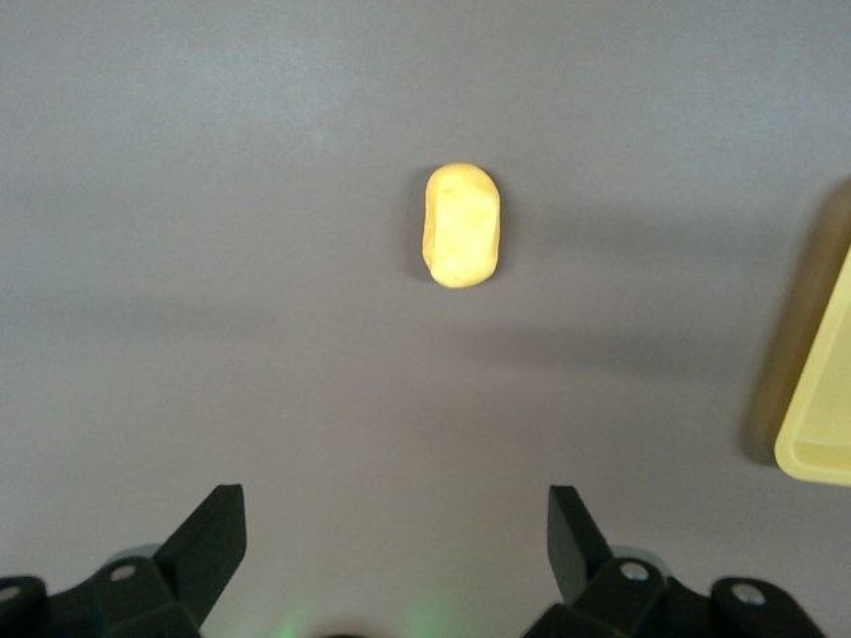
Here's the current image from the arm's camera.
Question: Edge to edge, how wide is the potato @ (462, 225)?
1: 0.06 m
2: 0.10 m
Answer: 1

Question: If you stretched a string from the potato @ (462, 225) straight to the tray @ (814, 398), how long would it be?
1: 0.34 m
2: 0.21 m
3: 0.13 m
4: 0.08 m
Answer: 1

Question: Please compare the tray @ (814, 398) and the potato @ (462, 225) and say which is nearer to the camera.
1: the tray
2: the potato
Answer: 2

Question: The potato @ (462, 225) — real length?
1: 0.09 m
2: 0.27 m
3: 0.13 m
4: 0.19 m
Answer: 1

